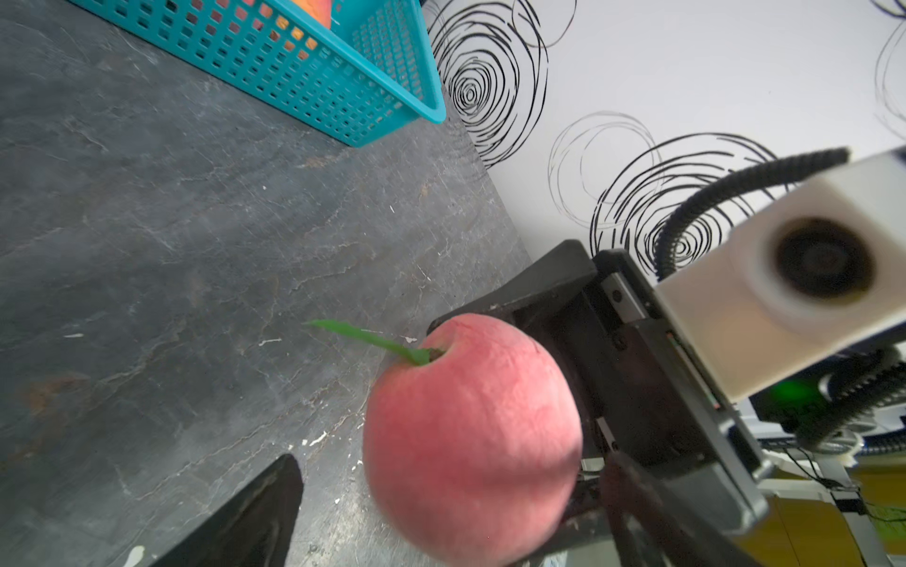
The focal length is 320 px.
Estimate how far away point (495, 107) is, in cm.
67.3
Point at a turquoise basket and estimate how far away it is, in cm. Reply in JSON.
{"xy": [350, 77], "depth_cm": 26.6}
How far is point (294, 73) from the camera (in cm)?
26.0
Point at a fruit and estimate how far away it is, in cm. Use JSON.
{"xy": [473, 442], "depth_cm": 8.1}
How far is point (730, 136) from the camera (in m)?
0.510
